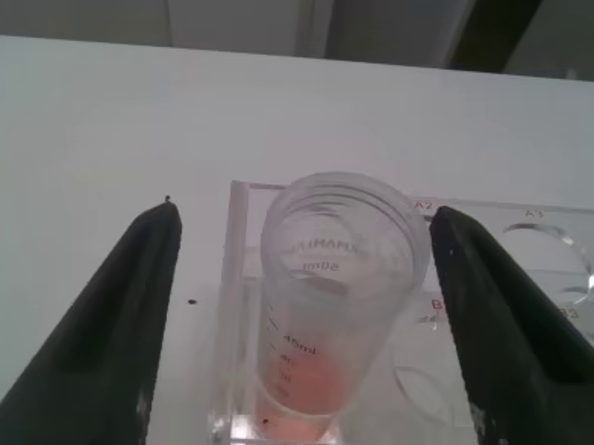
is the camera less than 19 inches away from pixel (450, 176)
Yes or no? Yes
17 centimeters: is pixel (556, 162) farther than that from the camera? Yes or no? Yes
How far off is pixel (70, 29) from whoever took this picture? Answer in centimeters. About 106.5 centimeters
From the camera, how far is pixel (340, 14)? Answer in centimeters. About 102.3 centimeters
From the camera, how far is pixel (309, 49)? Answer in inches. About 32.5 inches
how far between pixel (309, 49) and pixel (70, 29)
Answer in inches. About 23.2 inches
